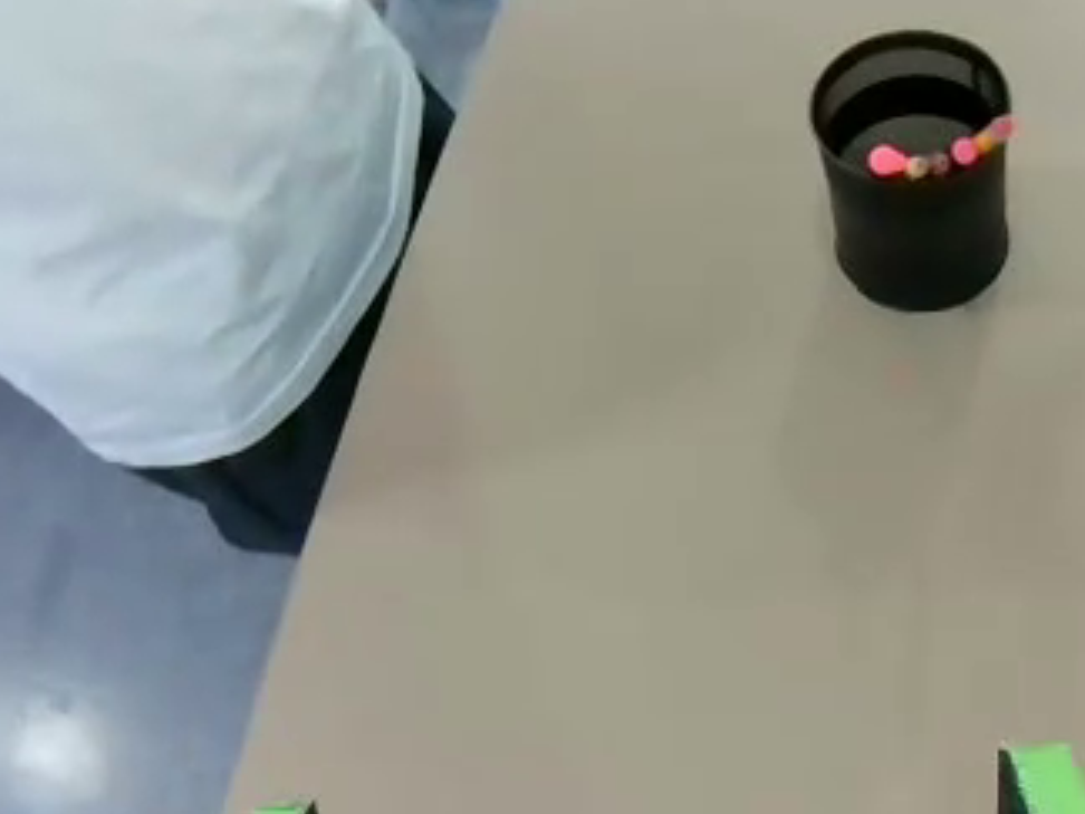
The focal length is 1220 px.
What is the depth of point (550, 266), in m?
0.605
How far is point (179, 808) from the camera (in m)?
1.578
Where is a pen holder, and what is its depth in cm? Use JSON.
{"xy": [922, 246], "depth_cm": 50.5}
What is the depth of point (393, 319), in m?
0.615
